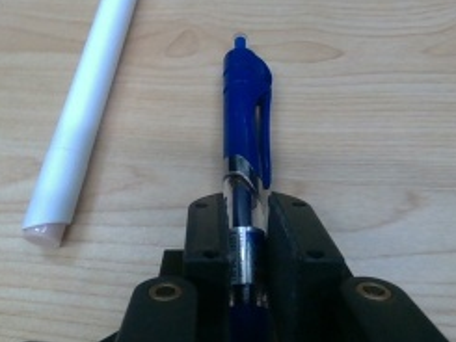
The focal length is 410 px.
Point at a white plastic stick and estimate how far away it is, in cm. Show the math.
Location: (84, 110)
Opposite edges: (64, 109), (99, 120)
Span in the image = √((99 - 64)² + (120 - 109)²) = 37 px
True span ≈ 1.2 cm
Depth = focal length × true span / span in the image = 410 × 1.2 / 37 = 13.3 cm
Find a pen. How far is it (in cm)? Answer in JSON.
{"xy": [244, 175], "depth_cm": 9.9}
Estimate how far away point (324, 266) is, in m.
0.073
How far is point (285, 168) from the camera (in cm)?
12.7
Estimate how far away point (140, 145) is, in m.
0.135
